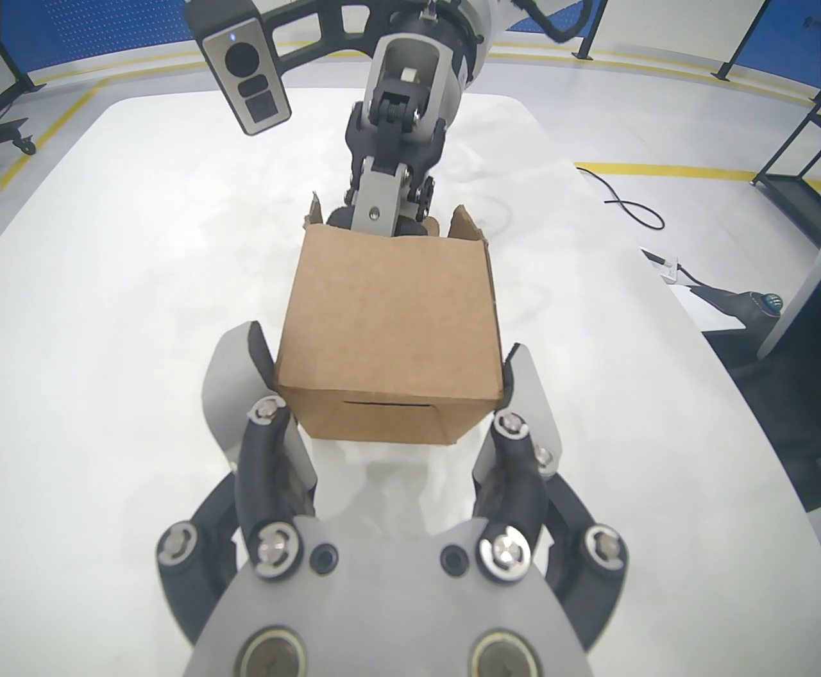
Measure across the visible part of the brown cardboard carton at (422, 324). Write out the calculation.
True span ≈ 8.2 cm
Endpoints: (286, 314), (498, 330)
Apparent span = √((498 - 286)² + (330 - 314)²) = 213 px
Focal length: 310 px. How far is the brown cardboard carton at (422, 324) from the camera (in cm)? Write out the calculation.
Distance = focal length · true span / apparent span = 310 · 8.2 / 213 = 11.9 cm
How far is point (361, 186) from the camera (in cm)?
14.4
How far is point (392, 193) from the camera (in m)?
0.144
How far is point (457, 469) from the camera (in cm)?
16.9
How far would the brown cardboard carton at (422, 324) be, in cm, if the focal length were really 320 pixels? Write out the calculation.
Distance = focal length · true span / apparent span = 320 · 8.2 / 213 = 12.3 cm
